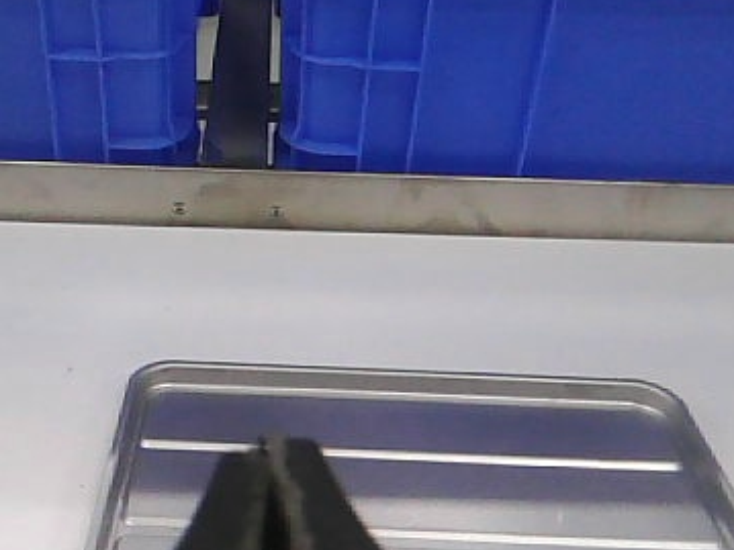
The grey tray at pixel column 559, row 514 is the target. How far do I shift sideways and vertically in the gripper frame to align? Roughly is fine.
Go 110 mm to the right and 155 mm down.
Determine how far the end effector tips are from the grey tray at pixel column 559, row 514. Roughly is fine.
291 mm, roughly.
